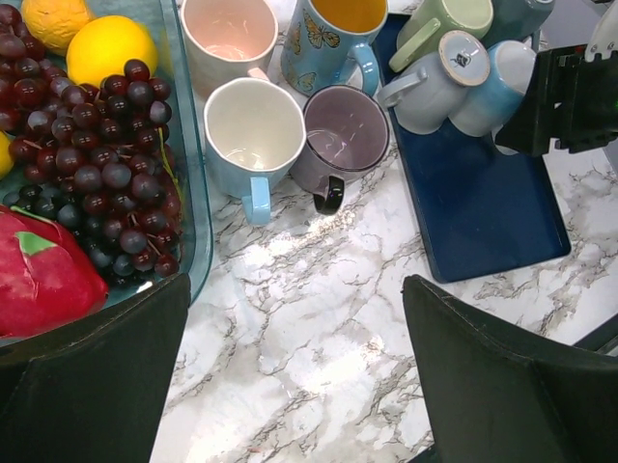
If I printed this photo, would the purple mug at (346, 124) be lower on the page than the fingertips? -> no
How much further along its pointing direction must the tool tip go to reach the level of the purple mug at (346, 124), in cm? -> 27.3 centimetres
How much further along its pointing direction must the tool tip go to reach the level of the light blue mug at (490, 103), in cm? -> 33.0 centimetres
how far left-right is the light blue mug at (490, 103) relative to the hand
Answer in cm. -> 22.1 centimetres to the right
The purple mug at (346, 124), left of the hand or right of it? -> right
